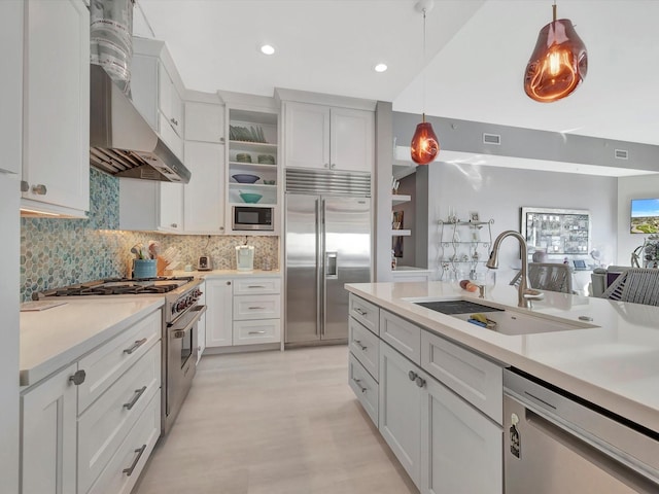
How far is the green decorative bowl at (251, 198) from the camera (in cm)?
360.5
